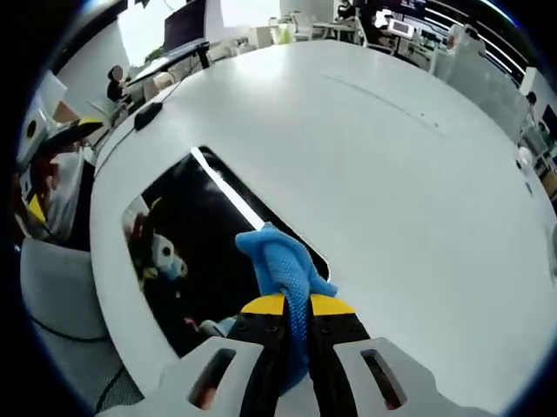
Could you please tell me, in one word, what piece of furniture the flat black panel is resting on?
Table

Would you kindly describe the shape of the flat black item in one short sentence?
It is a flat rectangle with rounded corners.

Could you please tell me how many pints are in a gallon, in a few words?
Eight pints

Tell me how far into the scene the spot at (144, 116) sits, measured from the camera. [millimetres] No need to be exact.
about 293mm

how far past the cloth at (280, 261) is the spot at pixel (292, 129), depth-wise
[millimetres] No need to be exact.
about 110mm

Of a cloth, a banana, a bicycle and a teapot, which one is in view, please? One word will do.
Cloth

